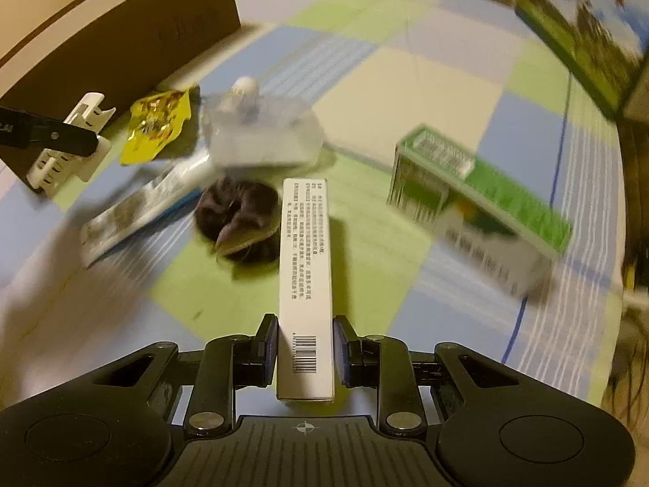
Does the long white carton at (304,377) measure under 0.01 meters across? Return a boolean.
False
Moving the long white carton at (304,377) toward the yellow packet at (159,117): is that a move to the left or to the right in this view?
Left
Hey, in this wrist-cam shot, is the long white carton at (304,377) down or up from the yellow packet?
Down
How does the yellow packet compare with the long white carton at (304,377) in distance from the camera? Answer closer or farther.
Farther
